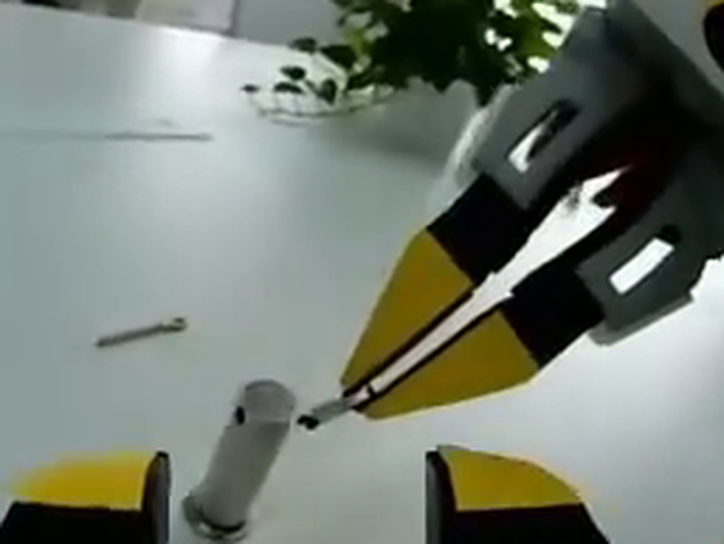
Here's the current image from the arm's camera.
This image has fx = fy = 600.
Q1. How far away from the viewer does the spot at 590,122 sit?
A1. Somewhere near 15.2 centimeters.

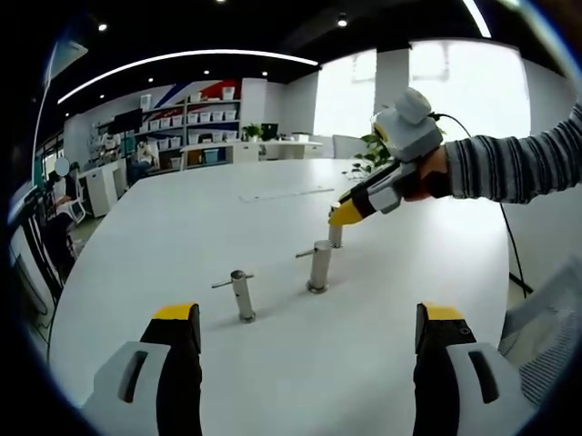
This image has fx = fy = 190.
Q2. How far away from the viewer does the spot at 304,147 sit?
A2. Somewhere near 329.5 centimeters.

